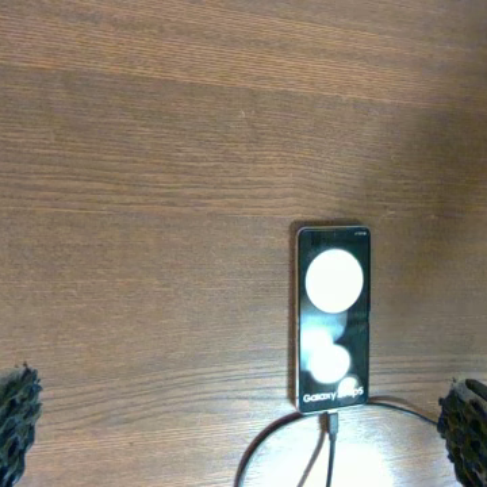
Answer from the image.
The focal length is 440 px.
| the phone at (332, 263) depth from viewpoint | 15 inches |
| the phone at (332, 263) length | 6 inches |
